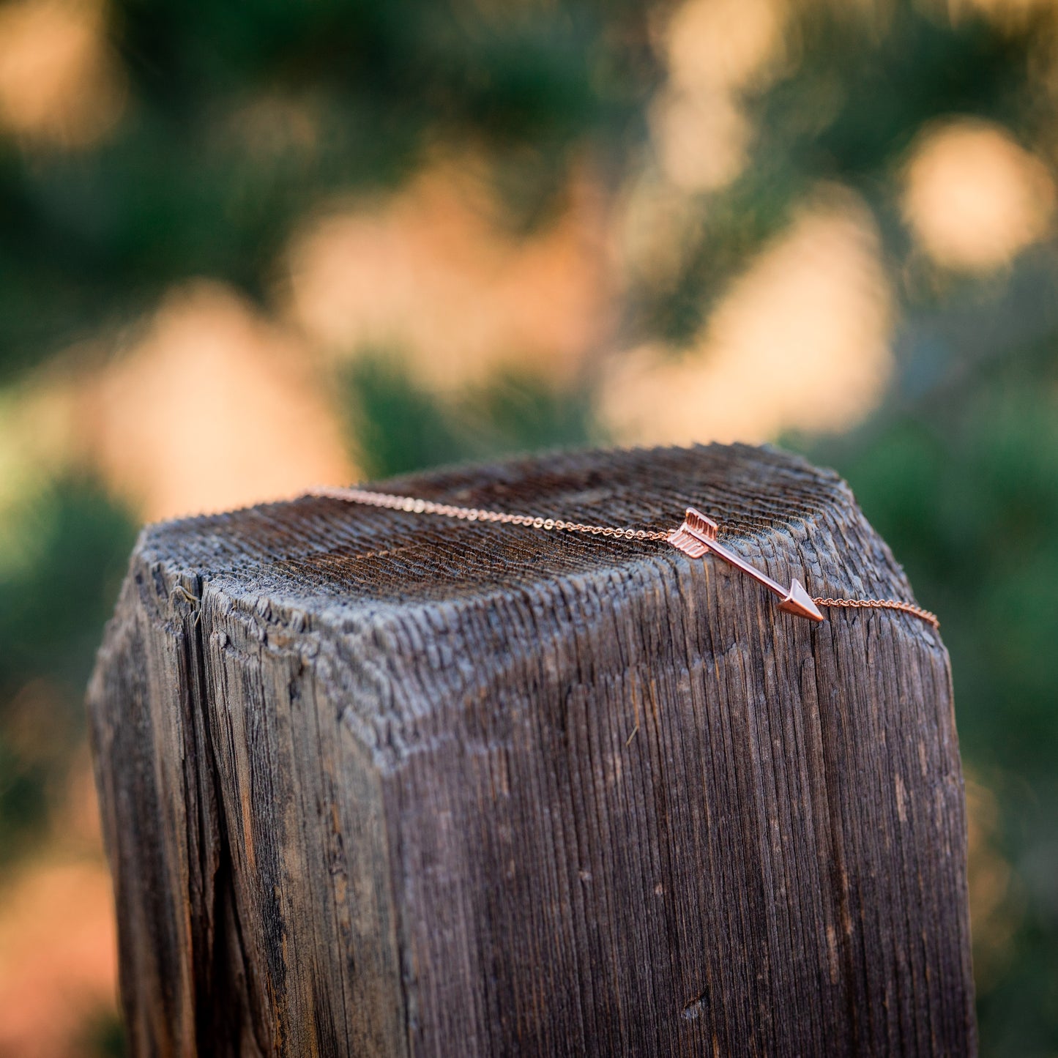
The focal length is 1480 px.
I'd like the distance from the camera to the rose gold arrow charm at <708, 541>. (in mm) 204mm, roughly.
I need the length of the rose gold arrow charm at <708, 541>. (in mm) Around 24mm long.
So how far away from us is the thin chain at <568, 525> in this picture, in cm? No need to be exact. Roughly 22cm.
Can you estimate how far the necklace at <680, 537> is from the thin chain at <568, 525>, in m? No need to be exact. Roughly 0.02m in a straight line.
